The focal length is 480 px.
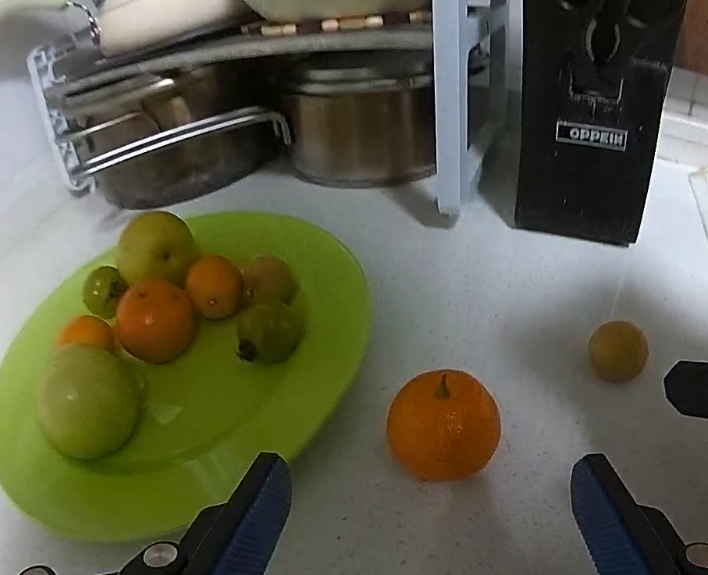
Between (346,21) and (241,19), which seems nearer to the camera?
(346,21)

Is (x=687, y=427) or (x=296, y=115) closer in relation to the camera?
(x=687, y=427)

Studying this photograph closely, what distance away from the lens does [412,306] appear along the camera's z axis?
0.820ft

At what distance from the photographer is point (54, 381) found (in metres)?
0.18

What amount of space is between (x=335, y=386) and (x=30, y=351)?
0.20 meters

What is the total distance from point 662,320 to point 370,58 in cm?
25.0

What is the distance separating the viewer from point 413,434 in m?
0.16

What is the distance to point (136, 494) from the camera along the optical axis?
164 millimetres

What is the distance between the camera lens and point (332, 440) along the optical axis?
0.19 meters

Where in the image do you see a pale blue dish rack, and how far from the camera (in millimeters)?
[459, 70], 228 millimeters

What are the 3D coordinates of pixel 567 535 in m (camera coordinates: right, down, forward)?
(0.074, 0.088, 0.141)

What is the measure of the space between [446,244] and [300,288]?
9.6cm

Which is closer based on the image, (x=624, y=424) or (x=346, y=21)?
(x=624, y=424)

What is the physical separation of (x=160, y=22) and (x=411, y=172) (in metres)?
0.23

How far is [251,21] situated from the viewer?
31.3cm

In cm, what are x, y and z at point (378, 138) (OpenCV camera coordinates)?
(1.5, -10.8, 33.6)

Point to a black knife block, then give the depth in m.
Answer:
[592, 117], 0.239 m

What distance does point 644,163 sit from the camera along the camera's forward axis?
0.779 ft

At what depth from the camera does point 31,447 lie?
187mm
